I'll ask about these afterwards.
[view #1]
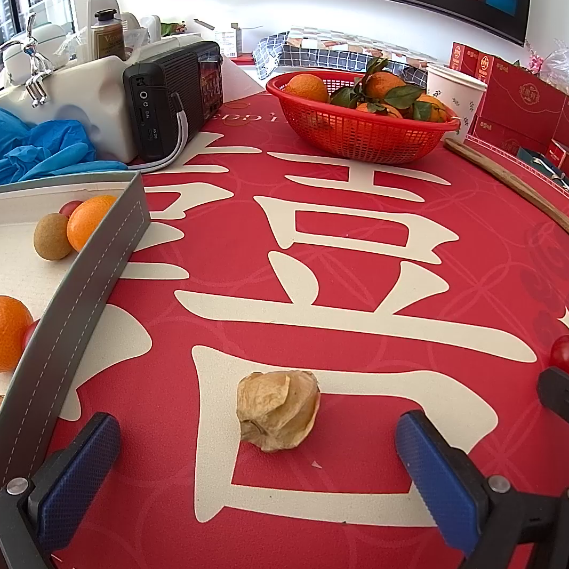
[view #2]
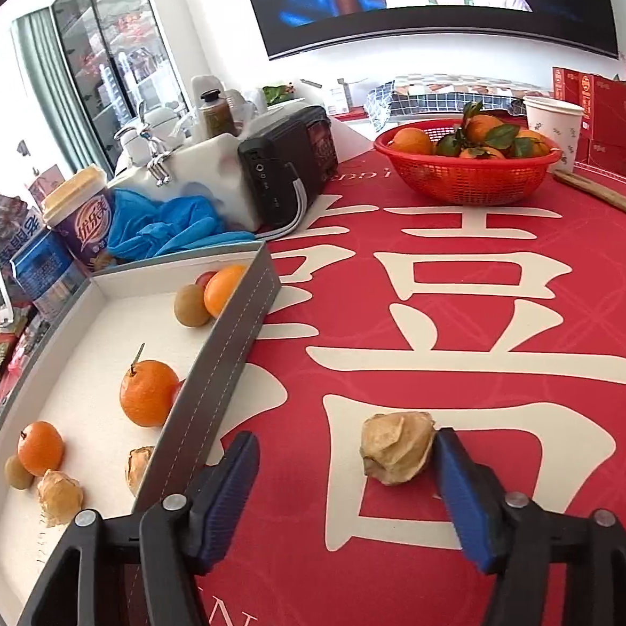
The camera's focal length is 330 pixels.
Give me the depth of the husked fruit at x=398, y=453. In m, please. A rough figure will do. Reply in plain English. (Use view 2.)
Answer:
Relative to the camera, the husked fruit at x=398, y=453 sits at a depth of 0.10 m.
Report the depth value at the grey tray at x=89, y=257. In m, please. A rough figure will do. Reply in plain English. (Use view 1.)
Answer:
The distance between the camera and the grey tray at x=89, y=257 comes out to 0.13 m.
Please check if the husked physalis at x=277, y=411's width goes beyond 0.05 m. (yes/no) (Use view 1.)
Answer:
No.
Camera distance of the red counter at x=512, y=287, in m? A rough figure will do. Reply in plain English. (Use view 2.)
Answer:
The depth of the red counter at x=512, y=287 is 0.17 m.
